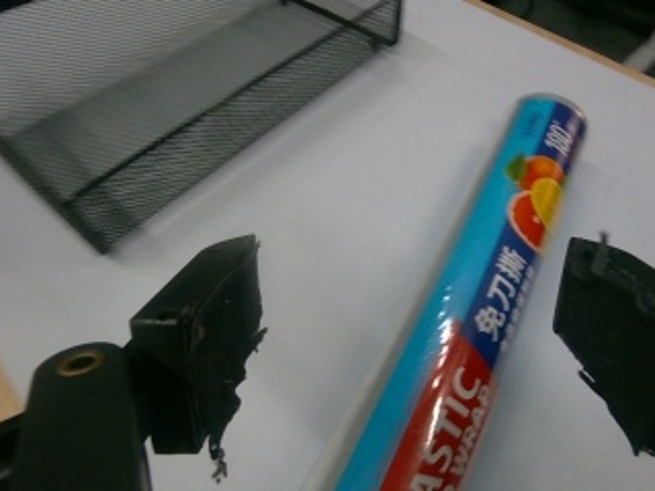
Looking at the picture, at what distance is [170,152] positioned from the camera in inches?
11.22

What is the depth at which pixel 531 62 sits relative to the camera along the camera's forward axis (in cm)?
39.7

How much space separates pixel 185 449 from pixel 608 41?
2.017 metres

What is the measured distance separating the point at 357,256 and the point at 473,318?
0.106 meters

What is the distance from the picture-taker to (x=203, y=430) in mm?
73

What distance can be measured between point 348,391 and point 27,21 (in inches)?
16.85

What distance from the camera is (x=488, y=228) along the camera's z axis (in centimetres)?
22.7

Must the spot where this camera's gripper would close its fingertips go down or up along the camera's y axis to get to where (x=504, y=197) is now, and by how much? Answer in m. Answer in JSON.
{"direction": "up", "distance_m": 0.033}

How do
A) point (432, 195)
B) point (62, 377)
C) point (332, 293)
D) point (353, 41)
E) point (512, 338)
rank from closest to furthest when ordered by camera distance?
point (62, 377), point (512, 338), point (332, 293), point (432, 195), point (353, 41)

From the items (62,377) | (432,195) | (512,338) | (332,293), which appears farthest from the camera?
(432,195)

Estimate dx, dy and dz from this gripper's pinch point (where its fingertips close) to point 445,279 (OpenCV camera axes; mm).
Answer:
(40, 10, 102)

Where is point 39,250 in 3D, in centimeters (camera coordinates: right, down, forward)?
(-18.6, 0.3, 30.4)

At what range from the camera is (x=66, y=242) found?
1.006 feet

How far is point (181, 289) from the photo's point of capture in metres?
0.076

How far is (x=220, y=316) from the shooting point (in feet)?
0.250

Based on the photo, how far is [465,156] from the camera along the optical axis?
0.335 m

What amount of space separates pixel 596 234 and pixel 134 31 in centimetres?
43.4

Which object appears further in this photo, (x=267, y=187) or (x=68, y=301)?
(x=267, y=187)

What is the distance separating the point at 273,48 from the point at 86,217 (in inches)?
9.66

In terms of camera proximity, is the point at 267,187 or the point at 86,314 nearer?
the point at 86,314

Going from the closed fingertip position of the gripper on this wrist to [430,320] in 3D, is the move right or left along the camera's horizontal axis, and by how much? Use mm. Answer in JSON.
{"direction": "right", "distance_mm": 30}

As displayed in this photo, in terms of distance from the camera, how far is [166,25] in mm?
435

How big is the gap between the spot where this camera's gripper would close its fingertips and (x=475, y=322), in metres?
0.104

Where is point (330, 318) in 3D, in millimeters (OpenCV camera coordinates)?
(2, 44, 268)

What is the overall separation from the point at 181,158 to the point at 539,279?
0.804 ft

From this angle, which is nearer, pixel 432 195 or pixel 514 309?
pixel 514 309

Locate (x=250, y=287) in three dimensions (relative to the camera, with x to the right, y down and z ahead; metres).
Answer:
(-0.014, 0.008, 0.087)
